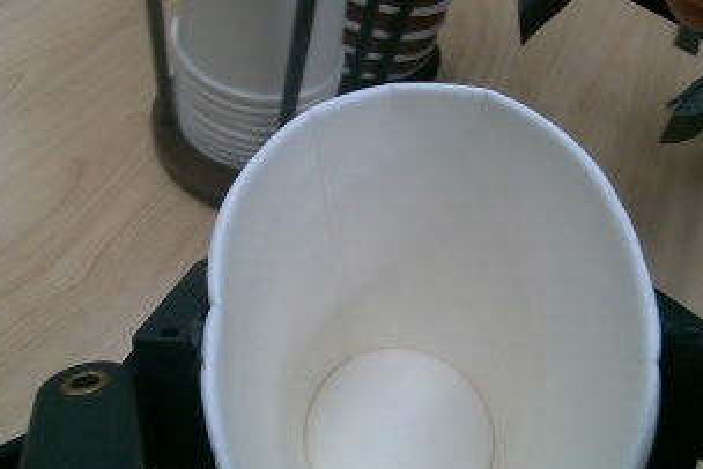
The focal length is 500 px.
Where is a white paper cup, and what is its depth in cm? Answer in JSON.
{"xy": [431, 370], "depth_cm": 13.9}
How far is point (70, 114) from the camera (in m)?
0.252
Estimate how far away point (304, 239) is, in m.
0.096
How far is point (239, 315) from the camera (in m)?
0.082
